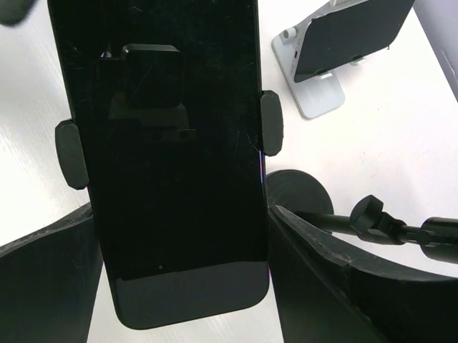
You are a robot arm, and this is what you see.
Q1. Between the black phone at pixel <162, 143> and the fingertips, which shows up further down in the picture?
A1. the fingertips

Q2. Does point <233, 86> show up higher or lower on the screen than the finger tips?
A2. higher

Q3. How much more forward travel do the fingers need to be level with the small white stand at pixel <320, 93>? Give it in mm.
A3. 237mm

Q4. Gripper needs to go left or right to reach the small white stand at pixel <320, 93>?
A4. right

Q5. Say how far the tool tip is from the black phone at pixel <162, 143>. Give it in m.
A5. 0.045m

